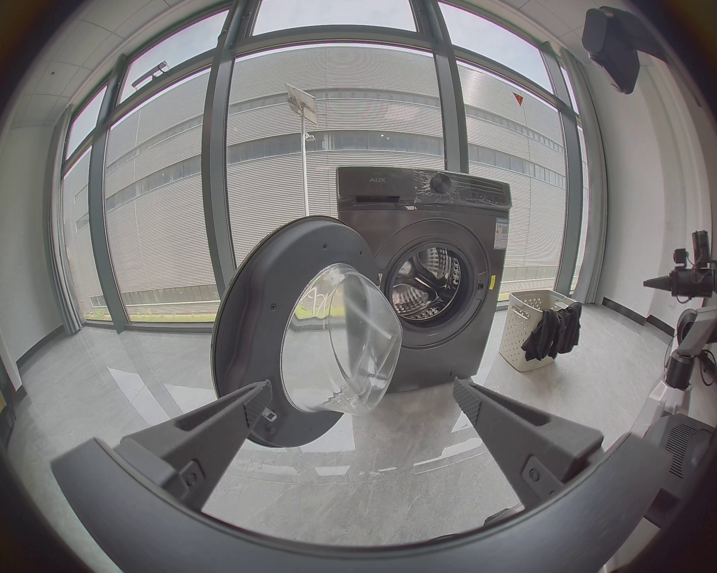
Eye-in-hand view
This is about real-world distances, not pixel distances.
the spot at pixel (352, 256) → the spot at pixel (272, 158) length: 1049 millimeters
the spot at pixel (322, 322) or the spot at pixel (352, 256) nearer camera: the spot at pixel (322, 322)
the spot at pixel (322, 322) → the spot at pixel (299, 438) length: 215 millimeters
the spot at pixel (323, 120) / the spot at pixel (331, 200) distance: 505 millimeters
